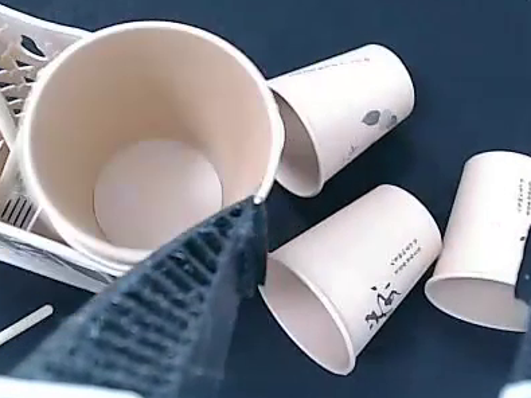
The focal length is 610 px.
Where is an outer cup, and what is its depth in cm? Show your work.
Location: (492, 233)
Edges: (471, 322), (513, 152)
Apparent size = √((513 - 471)² + (322 - 152)²) = 175 px
Real size ≈ 10.6 cm
Distance = focal length · real size / apparent size = 610 · 10.6 / 175 = 36.9 cm
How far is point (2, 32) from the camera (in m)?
0.250
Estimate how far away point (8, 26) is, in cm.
24.6
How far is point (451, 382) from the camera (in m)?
0.360
